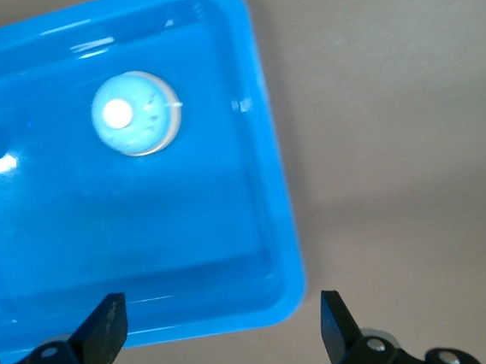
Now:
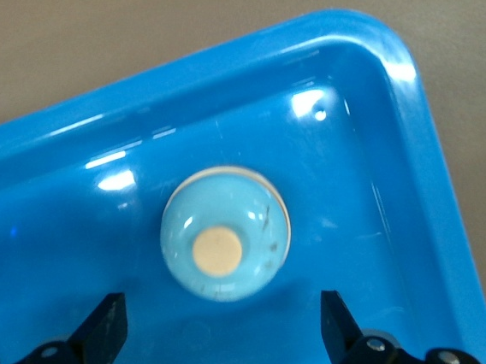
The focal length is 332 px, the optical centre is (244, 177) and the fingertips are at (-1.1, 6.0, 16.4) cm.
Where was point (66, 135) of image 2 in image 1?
[48, 36]
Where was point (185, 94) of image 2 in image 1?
[117, 17]
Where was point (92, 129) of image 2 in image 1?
[65, 33]
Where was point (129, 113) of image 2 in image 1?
[87, 25]
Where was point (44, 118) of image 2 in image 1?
[35, 23]
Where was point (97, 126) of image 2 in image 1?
[67, 31]
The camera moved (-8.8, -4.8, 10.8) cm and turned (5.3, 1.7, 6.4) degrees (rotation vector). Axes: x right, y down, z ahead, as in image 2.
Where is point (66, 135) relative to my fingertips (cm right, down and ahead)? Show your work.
In image 1: (48, 36)
Lens distortion: small
Without the rotation = (48, 36) rotated by (-5.3, -1.7, -6.4) degrees = (28, 91)
Disparity in y = 91 - 135 = -44 px
Pixels from centre = 91 - 177 = -86 px
Depth = (focal length * move down - pixels from centre * move ahead) / disparity = (332 * (-4.8) - (-86) * 10.8) / (-44) = (-1593.6 - (-928.8)) / (-44) = -664.8 / (-44) = 15.1 cm
Right of the camera = (x - centre x) * depth / focal length = (66 - 244) * 15.1 / 332 = -8.1 cm
Down from the camera = (y - centre y) * depth / focal length = (135 - 177) * 15.1 / 332 = -1.9 cm
Offset = (right, down, depth) - fingertips = (-8.1, -1.9, 15.1) - (-1.1, 6.0, 16.4) = (-7.0, -7.9, -1.3) cm
Between the fingers? no
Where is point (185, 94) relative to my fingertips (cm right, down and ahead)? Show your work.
In image 1: (117, 17)
Lens distortion: small
Without the rotation = (117, 17) rotated by (-5.3, -1.7, -6.4) degrees = (96, 67)
Disparity in x = 96 - 185 = -89 px
Pixels from centre = 96 - 244 = -148 px
Depth = (focal length * move right - pixels from centre * move ahead) / disparity = (332 * (-8.8) - (-148) * 10.8) / (-89) = (-2921.6 - (-1598.4)) / (-89) = -1323.2 / (-89) = 14.9 cm
Right of the camera = (x - centre x) * depth / focal length = (185 - 244) * 14.9 / 332 = -2.6 cm
Down from the camera = (y - centre y) * depth / focal length = (94 - 177) * 14.9 / 332 = -3.7 cm
Offset = (right, down, depth) - fingertips = (-2.6, -3.7, 14.9) - (-1.1, 6.0, 16.4) = (-1.5, -9.7, -1.5) cm
Between the fingers? no
